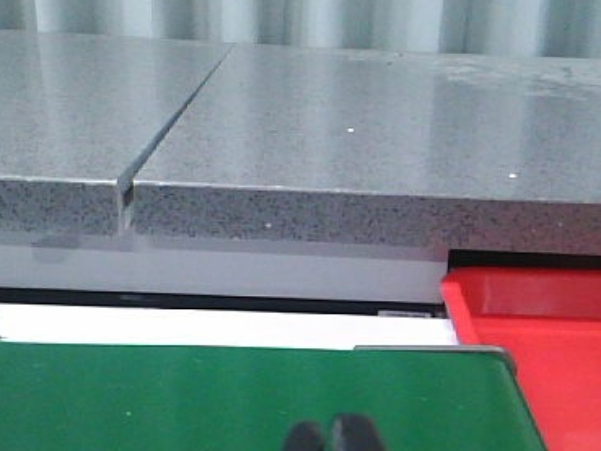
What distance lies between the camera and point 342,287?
1.894 feet

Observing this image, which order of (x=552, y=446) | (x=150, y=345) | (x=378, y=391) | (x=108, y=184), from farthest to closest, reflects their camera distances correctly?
1. (x=108, y=184)
2. (x=552, y=446)
3. (x=150, y=345)
4. (x=378, y=391)

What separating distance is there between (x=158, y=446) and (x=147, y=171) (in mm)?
275

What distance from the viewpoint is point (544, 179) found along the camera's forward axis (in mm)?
570

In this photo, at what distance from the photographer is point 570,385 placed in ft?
1.592

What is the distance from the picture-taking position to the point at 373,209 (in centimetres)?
53.4

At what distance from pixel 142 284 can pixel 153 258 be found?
2.3 centimetres

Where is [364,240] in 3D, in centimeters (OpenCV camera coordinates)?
(4.3, 1.0, 54.2)

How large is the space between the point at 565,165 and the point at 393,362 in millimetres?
302

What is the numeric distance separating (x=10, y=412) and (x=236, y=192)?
0.237 metres

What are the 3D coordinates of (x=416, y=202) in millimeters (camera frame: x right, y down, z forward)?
(77, -15, 531)

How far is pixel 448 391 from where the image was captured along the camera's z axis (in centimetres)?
35.4

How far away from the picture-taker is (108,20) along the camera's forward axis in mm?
1147

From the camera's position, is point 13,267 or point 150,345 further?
point 13,267

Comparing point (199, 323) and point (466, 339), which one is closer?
point (466, 339)

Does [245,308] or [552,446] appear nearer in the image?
[552,446]

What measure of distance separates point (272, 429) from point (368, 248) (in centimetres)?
25.2

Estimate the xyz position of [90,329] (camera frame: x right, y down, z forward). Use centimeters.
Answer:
(-14.1, 7.0, 54.1)

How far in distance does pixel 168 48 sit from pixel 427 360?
76.2 centimetres

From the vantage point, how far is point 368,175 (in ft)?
1.870

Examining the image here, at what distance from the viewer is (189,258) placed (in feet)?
1.875

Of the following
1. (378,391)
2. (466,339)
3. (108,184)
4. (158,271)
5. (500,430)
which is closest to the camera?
(500,430)

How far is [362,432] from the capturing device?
106mm
